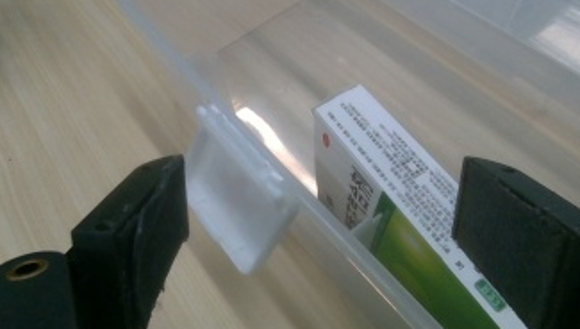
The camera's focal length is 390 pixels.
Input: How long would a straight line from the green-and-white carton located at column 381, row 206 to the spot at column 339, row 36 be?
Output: 8.3 inches
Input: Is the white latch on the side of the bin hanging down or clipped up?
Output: Hanging down
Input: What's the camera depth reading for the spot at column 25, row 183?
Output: 11.2 inches
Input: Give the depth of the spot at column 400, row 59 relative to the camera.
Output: 12.6 inches
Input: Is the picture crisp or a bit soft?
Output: A bit soft
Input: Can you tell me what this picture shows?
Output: Two dark gripper fingers are positioned over the side of a clear plastic bin with a white latch, and a small printed box with green and white panels sits inside it on a light wood-look surface.
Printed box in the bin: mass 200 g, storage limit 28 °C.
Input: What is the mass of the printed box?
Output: 200 g
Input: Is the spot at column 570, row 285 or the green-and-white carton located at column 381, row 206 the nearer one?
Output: The spot at column 570, row 285
